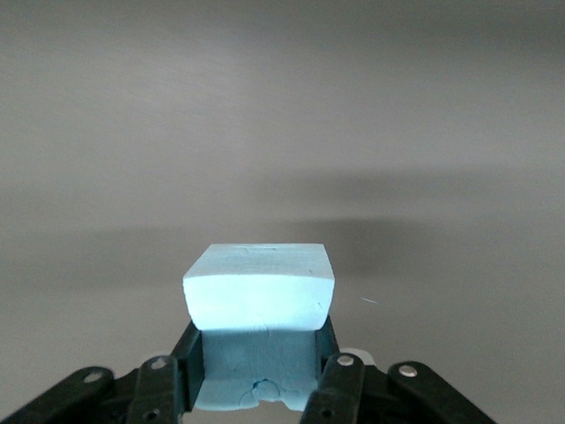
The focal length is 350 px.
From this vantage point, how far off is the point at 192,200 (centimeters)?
36.8 cm
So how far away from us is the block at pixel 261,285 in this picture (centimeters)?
13.7 cm
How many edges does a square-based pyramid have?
A square-based pyramid has eight edges.
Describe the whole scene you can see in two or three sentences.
A pale blue block sits between the two black fingers of my gripper, with its upper part brightly lit and a ragged notch along its bottom edge. Behind it is a plain grey surface with soft, blurry shadows and little else on it.
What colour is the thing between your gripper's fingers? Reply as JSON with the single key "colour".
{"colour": "light blue"}
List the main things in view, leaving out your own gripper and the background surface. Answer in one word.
Block
